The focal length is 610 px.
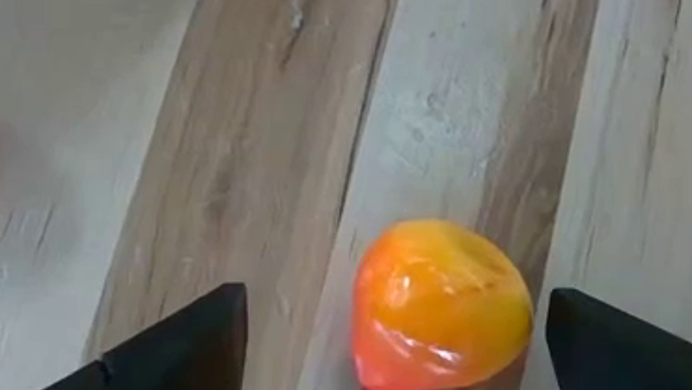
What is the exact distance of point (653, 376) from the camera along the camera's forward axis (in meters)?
0.074

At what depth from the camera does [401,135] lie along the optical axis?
5.22 inches

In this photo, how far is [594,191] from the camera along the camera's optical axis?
0.131m

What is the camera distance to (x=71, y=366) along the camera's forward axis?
12.2 cm

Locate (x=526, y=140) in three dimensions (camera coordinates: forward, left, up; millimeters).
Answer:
(133, -40, 12)

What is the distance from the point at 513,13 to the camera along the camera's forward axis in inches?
5.47

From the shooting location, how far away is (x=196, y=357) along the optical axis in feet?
0.259

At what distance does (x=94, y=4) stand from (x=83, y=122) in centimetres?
2.8

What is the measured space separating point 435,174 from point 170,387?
0.254 ft

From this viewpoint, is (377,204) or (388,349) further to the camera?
(377,204)

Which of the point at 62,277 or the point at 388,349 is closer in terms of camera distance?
the point at 388,349

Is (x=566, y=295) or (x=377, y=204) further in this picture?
(x=377, y=204)

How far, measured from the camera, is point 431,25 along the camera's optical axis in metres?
0.138

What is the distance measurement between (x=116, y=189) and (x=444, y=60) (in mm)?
77

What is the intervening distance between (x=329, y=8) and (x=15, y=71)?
0.233 feet

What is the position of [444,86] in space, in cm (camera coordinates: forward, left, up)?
(13.5, -2.2, 2.4)

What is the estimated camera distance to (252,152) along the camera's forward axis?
131mm

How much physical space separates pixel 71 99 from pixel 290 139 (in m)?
0.049

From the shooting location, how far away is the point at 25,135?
131 mm

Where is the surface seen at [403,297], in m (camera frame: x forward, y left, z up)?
(0.103, -0.010, -0.018)

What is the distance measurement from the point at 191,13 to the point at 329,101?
0.123 feet
